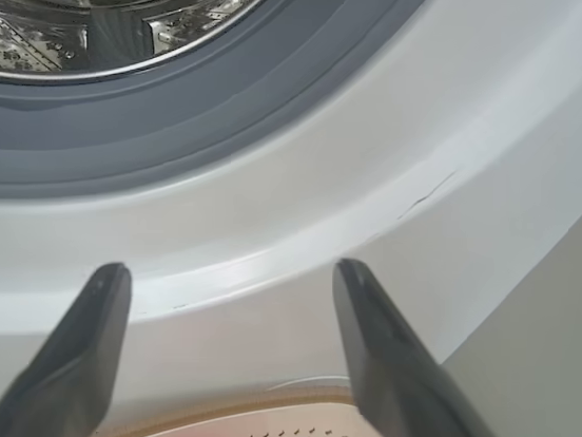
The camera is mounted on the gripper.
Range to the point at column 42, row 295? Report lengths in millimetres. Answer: 264 mm.
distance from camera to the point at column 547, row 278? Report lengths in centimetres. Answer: 72.4 cm.
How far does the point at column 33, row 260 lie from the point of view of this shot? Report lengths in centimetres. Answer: 25.0 cm.
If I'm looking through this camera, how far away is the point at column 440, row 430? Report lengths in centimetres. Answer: 7.1 cm.
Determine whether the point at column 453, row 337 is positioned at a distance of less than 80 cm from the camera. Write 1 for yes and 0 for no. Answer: 1
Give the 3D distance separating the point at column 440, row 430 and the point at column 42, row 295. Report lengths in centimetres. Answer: 24.6 cm.
